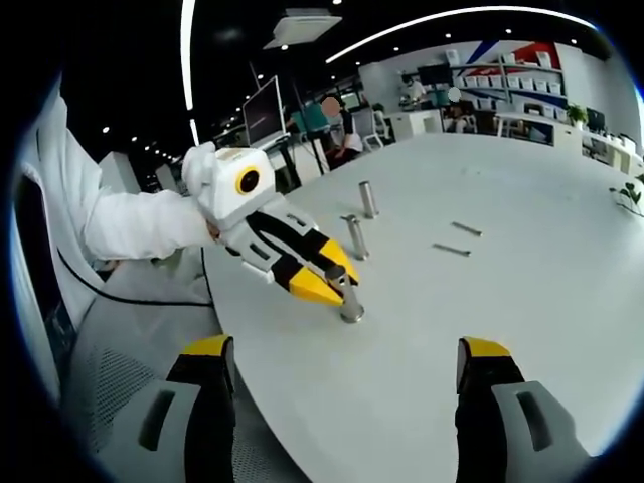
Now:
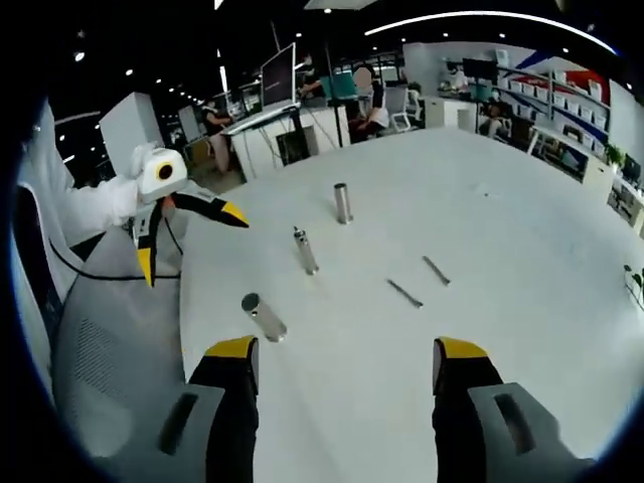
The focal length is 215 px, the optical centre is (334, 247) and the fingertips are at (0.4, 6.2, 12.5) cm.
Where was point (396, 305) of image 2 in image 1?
[449, 259]
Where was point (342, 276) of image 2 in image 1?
[393, 252]
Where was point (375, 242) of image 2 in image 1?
[407, 223]
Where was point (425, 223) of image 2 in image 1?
[441, 202]
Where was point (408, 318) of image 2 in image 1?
[461, 267]
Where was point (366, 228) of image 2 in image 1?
[394, 216]
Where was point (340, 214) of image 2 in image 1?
[367, 211]
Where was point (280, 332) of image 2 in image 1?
[358, 313]
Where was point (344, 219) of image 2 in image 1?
[371, 215]
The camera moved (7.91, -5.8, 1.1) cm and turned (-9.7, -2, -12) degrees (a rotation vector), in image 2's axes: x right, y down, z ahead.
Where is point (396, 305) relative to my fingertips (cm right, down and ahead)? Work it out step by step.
In image 1: (449, 259)
Lens distortion: too large to triangulate
Depth ~ 22.0 cm
Right of the camera ~ 6.8 cm
Down from the camera ~ 6.4 cm
From the fingertips = (right, down, depth) - fingertips = (6.8, 6.4, 22.0) - (0.4, 6.2, 12.5) = (6.4, 0.2, 9.5) cm
Between the fingers? no
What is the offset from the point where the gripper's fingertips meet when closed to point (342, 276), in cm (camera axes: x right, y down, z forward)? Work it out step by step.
In image 1: (393, 252)
Lens distortion: small
Corrected for the turn = (393, 252) rotated by (9.7, 2, 12) degrees = (403, 229)
Parallax in x = 403 - 342 = 61 px
Pixels from centre = 403 - 334 = 69 px
Depth = (focal length * move right - pixels from centre * move ahead) / parallax = (215 * 7.91 - 69 * 1.1) / 61 = (1700.65 - 75.9) / 61 = 1624.75 / 61 = 26.6 cm
Right of the camera = (x - centre x) * depth / focal length = (342 - 334) * 26.6 / 215 = 1.0 cm
Down from the camera = (y - centre y) * depth / focal length = (276 - 247) * 26.6 / 215 = 3.6 cm
From the fingertips = (right, down, depth) - fingertips = (1.0, 3.6, 26.6) - (0.4, 6.2, 12.5) = (0.6, -2.6, 14.1) cm
Between the fingers? no
